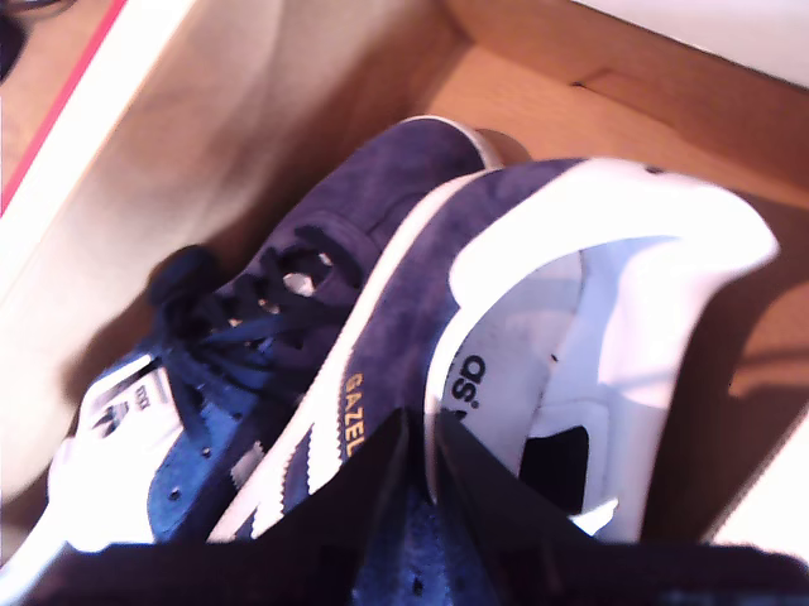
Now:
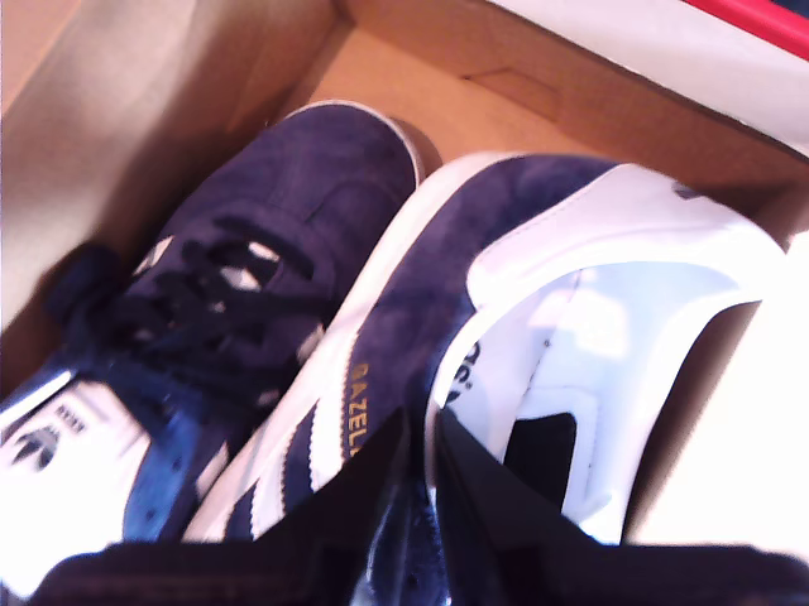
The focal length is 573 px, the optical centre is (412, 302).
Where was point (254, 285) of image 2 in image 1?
[311, 291]
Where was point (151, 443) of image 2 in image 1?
[184, 427]
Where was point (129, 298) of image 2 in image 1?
[211, 296]
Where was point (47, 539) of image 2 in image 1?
[96, 496]
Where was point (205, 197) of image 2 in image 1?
[295, 209]
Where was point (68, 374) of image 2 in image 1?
[148, 357]
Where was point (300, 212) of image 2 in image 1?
[366, 224]
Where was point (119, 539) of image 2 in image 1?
[148, 509]
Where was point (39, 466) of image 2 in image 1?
[105, 434]
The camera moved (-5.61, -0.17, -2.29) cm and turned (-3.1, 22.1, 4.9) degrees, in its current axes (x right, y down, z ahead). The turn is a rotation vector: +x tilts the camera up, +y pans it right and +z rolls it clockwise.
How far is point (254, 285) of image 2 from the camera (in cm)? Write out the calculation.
Same point in image 1: (311, 291)
Lens distortion: small
Without the rotation = (311, 291) rotated by (3.1, -22.1, -4.9) degrees = (50, 276)
Parallax in x = 50 - 254 = -204 px
Pixels from centre = 50 - 412 = -362 px
Depth = (focal length * move right - pixels from centre * move ahead) / parallax = (573 * (-5.61) - (-362) * (-2.29)) / (-204) = (-3214.53 - 828.98) / (-204) = -4043.51 / (-204) = 19.8 cm
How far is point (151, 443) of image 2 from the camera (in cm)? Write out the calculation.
Same point in image 1: (184, 427)
Lens distortion: small
Without the rotation = (184, 427) rotated by (3.1, -22.1, -4.9) degrees = (-116, 460)
Parallax in x = -116 - 151 = -267 px
Pixels from centre = -116 - 412 = -528 px
Depth = (focal length * move right - pixels from centre * move ahead) / parallax = (573 * (-5.61) - (-528) * (-2.29)) / (-267) = (-3214.53 - 1209.12) / (-267) = -4423.65 / (-267) = 16.6 cm
